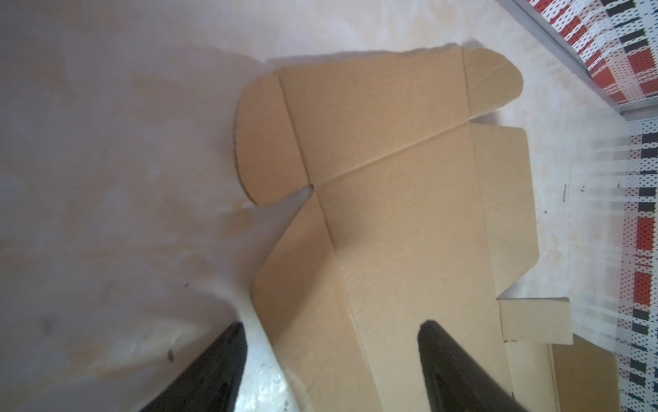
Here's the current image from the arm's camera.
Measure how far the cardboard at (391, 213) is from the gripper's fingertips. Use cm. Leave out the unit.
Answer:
7.2
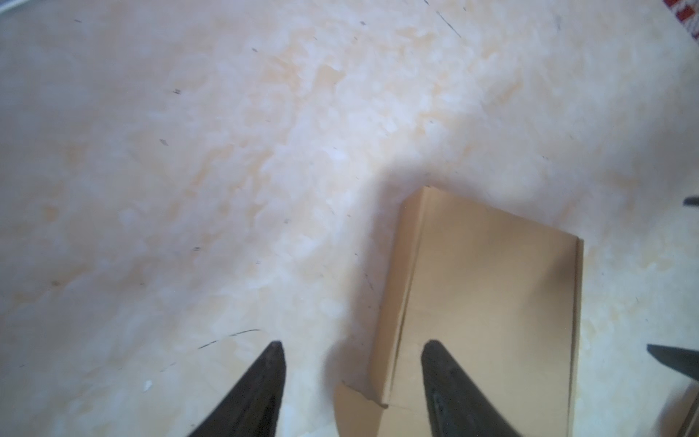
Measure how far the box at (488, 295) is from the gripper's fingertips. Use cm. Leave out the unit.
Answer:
14.4
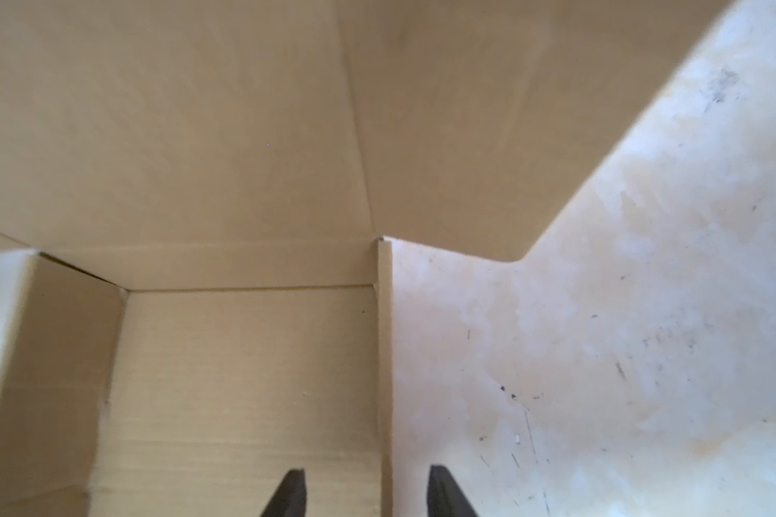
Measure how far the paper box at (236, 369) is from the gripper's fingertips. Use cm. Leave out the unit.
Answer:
10.3
